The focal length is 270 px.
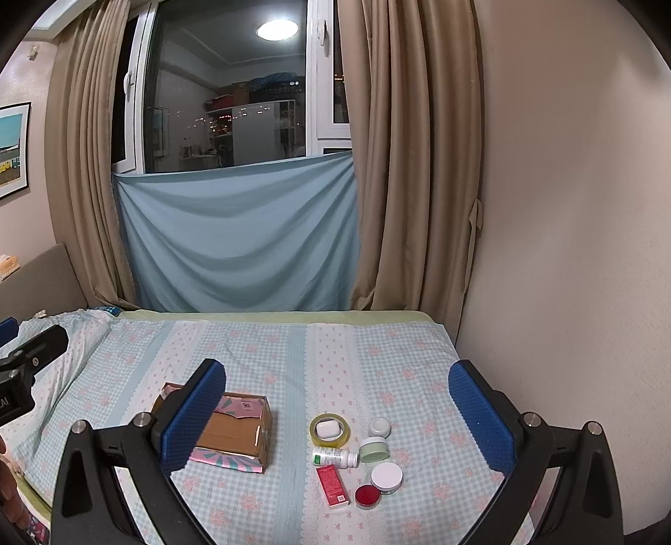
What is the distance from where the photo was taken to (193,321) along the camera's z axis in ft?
3.166

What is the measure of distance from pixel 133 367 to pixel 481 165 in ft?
4.871

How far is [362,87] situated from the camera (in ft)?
2.540

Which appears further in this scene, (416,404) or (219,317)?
(219,317)

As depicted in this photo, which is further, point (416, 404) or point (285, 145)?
point (285, 145)

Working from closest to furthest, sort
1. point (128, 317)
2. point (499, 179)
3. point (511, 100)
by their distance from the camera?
point (511, 100), point (499, 179), point (128, 317)

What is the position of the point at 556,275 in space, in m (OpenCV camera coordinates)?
(0.572, 0.001, 0.509)

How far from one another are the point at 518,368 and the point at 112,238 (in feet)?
5.816

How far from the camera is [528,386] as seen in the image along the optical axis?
585 millimetres

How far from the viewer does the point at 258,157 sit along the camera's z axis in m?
1.073

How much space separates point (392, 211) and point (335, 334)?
47.8cm

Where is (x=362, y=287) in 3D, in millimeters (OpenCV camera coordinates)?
(110, 60, 1062)

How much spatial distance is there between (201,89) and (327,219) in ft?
3.023

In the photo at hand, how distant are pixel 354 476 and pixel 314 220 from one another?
927mm

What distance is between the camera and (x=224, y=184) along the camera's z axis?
3.277 feet

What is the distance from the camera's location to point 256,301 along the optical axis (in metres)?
1.239

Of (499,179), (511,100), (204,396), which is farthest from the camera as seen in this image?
(499,179)

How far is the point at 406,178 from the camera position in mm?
877

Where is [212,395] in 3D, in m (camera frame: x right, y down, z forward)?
(-0.050, 0.049, 0.091)

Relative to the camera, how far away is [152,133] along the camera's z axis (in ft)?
3.242

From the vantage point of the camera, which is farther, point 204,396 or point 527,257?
point 527,257

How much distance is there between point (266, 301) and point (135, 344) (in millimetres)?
656

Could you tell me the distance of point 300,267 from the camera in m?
1.189
